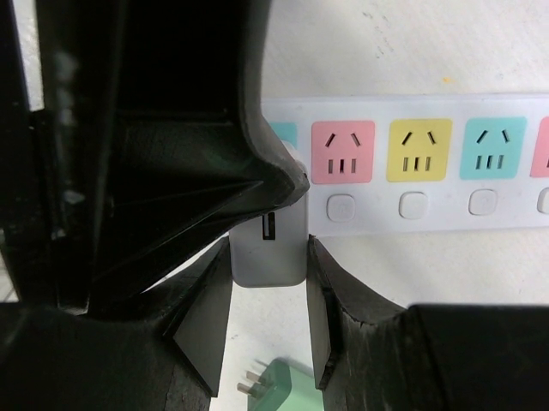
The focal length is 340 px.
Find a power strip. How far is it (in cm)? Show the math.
Pixel: (397, 164)
Edge pixels: (405, 96), (408, 231)
Span in the image = sqrt((408 - 405)**2 + (231 - 96)**2) = 135 px
Actual span ~ 7.6 cm
Depth = focal length * actual span / span in the image = 340 * 7.6 / 135 = 19.1 cm
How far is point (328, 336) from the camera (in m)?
0.074
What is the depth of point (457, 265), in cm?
24.0
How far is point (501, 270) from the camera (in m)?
0.243
